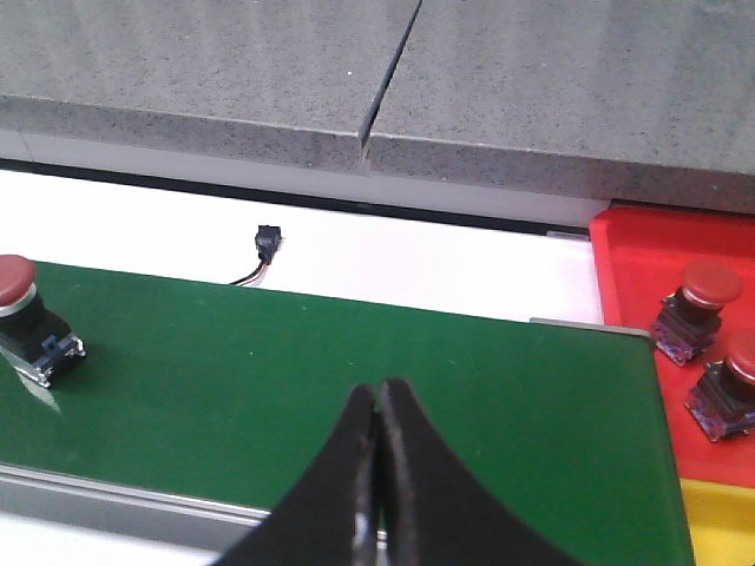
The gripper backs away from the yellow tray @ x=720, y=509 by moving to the left.
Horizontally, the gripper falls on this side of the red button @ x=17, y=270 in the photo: right
